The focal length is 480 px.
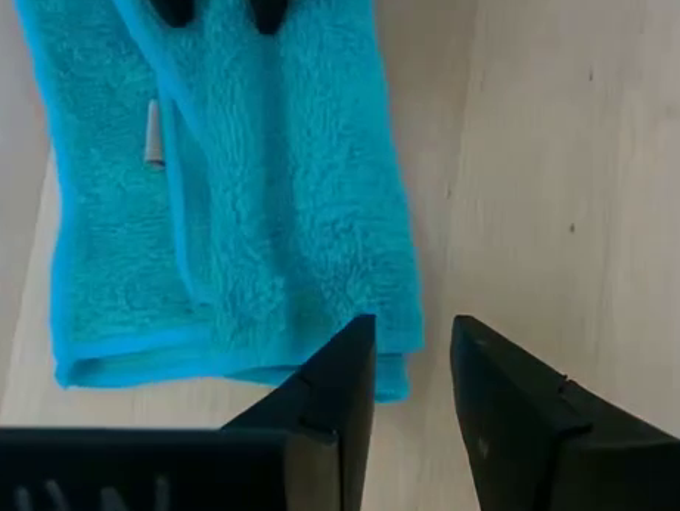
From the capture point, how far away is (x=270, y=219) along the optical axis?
138mm

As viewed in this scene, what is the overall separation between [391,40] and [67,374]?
14.4 cm

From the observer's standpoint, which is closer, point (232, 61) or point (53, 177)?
point (232, 61)

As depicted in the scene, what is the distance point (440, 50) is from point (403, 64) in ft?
0.04

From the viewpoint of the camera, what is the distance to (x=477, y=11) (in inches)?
5.84

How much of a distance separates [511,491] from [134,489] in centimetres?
5.5

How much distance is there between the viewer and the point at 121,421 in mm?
158

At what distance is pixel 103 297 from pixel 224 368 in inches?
1.76

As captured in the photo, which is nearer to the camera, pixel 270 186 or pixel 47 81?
pixel 270 186

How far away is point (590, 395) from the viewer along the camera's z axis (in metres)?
0.07

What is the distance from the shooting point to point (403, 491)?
5.47 inches

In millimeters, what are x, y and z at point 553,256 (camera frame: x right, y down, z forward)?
(63, 0, 137)

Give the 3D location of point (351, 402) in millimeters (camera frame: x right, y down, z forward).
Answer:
(2, 20, 67)

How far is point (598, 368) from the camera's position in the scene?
0.433 feet

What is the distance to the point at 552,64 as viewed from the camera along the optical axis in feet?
0.47

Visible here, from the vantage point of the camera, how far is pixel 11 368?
16.7 centimetres
